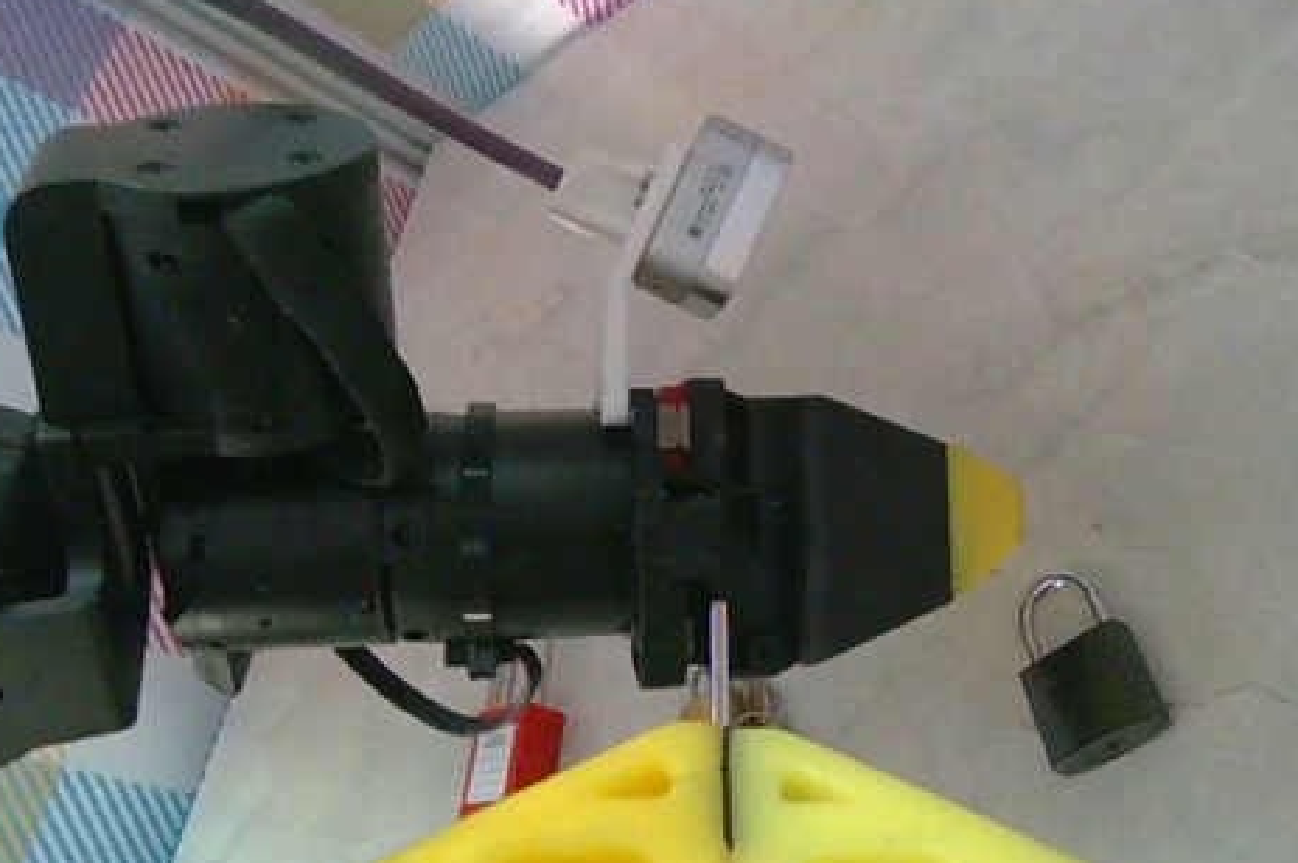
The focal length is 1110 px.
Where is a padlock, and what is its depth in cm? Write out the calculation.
Pixel: (1091, 690)
Opposite edges: (1027, 691), (1136, 641)
Span in pixels = sqrt((1136 - 1027)**2 + (691 - 641)**2) = 120 px
Actual span ~ 3.1 cm
Distance = focal length * actual span / span in pixels = 1110 * 3.1 / 120 = 28.7 cm
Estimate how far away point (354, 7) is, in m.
0.850
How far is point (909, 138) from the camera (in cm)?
45.0
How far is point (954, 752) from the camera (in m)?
0.312
